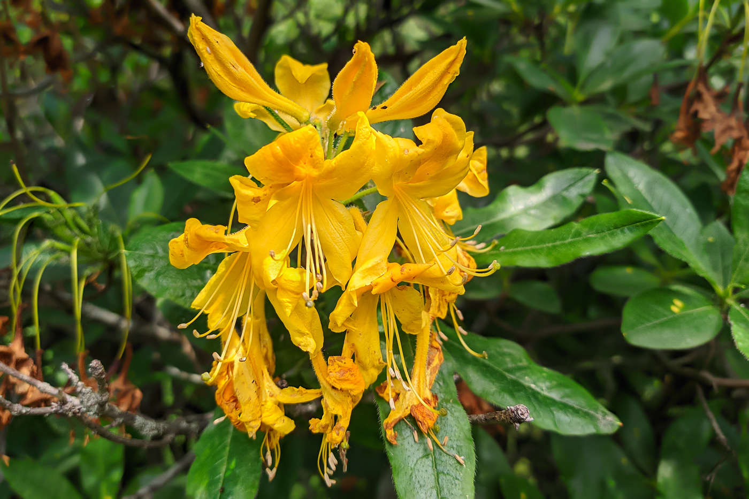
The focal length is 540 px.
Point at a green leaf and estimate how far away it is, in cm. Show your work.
Position in the image: (571, 239)
Edges: (477, 261), (661, 219)
Size in pixels = √((661 - 477)² + (261 - 219)²) = 189 px
Physical size ≈ 6.3 cm
Distance from the camera = focal length × physical size / size in pixels = 540 × 6.3 / 189 = 18.0 cm
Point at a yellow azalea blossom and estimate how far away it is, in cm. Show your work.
Position in the image: (255, 386)
Edges: (257, 295), (272, 478)
Size in pixels = √((272 - 257)² + (478 - 295)²) = 184 px
Physical size ≈ 5.7 cm
Distance from the camera = focal length × physical size / size in pixels = 540 × 5.7 / 184 = 16.7 cm
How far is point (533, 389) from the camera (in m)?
0.186
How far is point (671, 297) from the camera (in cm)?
20.5
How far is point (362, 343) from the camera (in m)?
0.162
